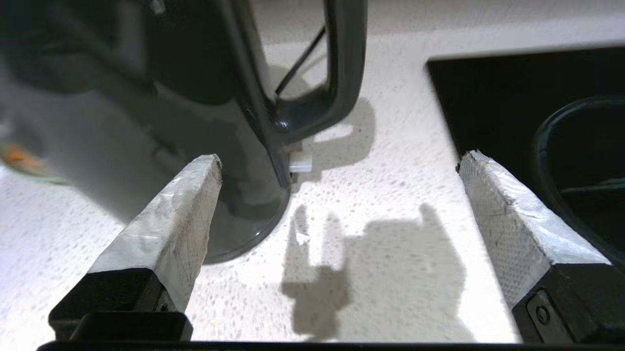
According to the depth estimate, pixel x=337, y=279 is 25.1cm from the camera.
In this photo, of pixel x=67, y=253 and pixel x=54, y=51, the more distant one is pixel x=67, y=253.
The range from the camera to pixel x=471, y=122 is 32.3cm.
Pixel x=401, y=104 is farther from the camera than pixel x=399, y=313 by 10.7cm.
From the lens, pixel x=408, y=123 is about 32.9cm away.
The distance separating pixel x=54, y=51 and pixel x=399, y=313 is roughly 24.4cm.
